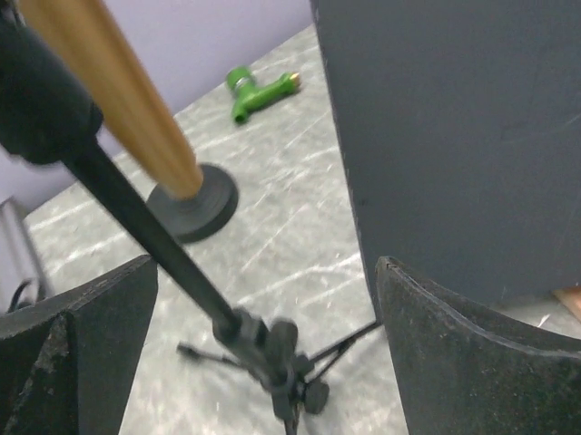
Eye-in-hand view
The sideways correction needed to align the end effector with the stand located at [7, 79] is 4.6 centimetres left.
